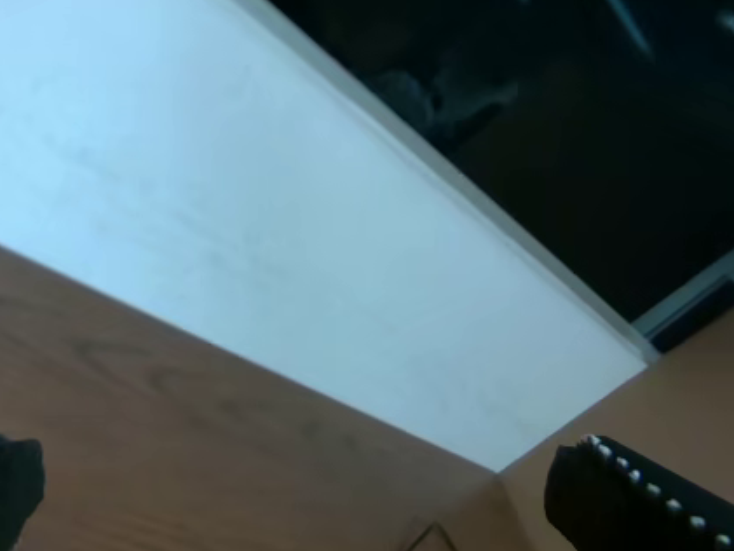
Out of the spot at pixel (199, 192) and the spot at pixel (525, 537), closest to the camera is the spot at pixel (199, 192).
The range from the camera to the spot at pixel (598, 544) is 9.4 centimetres.
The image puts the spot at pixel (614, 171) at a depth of 89.9 centimetres.
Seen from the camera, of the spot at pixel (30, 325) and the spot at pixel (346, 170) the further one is the spot at pixel (346, 170).
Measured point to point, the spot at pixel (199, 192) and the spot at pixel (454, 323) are 43.7 centimetres apart.
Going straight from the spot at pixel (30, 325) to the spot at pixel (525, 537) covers 92.0 centimetres.
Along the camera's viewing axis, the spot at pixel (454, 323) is 86.7 centimetres out.
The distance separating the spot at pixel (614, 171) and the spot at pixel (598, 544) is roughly 89.4 centimetres.
